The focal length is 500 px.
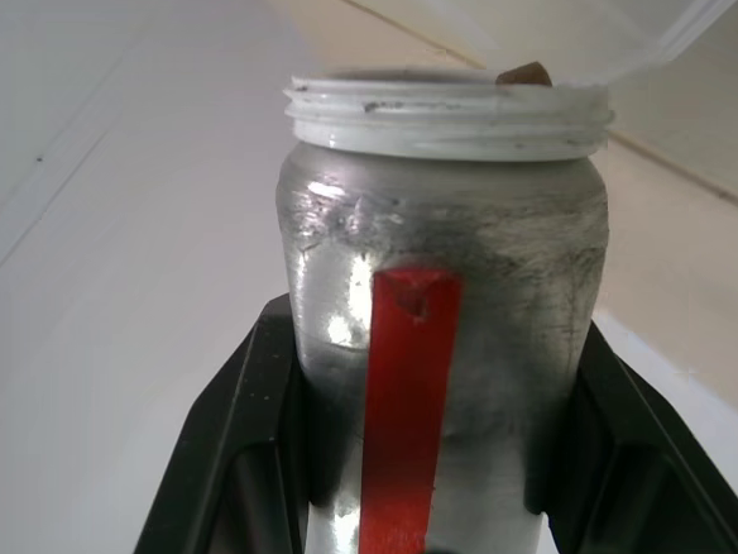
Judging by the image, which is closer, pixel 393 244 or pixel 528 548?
pixel 393 244

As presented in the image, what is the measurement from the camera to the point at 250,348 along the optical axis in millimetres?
71

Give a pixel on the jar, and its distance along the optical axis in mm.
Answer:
(493, 272), 56 mm

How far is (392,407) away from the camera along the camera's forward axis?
6.0 cm

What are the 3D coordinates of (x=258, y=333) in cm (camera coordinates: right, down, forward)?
(-1.6, 0.8, 7.3)

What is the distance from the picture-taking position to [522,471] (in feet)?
0.220

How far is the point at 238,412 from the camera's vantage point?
6.1cm

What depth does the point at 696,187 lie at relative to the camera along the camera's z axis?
0.178 meters

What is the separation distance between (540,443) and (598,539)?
14 millimetres

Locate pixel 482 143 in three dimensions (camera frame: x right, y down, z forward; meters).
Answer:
(0.013, -0.015, 0.055)

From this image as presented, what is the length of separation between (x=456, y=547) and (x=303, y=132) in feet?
0.197

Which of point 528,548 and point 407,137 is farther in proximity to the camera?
point 528,548

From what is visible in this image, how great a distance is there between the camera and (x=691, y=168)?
169 mm

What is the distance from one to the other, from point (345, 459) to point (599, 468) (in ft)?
0.106

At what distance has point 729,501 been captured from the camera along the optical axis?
0.187 ft

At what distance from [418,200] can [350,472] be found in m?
0.038

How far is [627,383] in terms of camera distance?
0.068 metres
